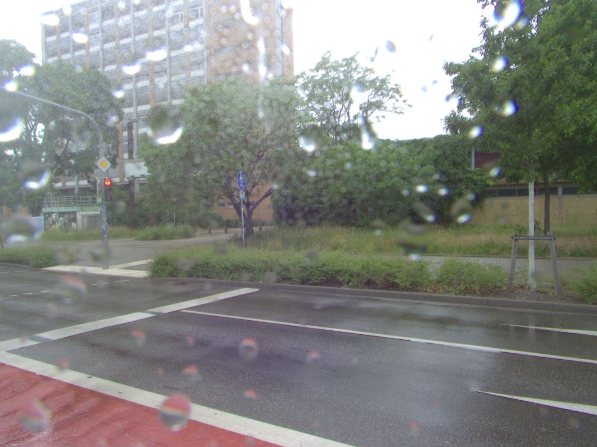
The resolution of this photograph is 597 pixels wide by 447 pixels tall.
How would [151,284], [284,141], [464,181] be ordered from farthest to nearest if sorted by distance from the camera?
1. [464,181]
2. [284,141]
3. [151,284]

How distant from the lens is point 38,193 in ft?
126

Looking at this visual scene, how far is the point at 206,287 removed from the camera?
11.4 m

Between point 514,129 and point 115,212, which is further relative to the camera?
point 115,212

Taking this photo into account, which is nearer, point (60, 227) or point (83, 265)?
point (83, 265)

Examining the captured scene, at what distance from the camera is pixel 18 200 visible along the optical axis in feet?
126

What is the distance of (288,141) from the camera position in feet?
66.4

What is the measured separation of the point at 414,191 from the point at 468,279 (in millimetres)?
14492

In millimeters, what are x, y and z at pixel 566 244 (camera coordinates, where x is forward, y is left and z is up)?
(14225, -8526, -644)

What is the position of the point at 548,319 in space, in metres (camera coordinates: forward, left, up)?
(7.14, -4.01, -1.51)

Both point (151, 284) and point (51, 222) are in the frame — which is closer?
point (151, 284)

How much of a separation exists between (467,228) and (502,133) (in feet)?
52.2

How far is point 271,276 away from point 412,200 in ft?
59.5

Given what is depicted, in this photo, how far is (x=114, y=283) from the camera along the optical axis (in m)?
11.1

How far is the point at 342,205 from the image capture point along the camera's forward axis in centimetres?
2646

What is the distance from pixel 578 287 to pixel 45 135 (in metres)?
45.2

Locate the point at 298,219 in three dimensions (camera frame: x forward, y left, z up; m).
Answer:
(30.20, 0.02, 0.32)

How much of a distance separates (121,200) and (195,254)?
38841mm

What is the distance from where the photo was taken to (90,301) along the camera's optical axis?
27.6 ft

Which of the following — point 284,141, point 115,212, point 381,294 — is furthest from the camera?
point 115,212

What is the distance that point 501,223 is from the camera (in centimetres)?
2627

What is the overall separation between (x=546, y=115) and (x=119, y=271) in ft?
40.7

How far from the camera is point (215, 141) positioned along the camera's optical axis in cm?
1650
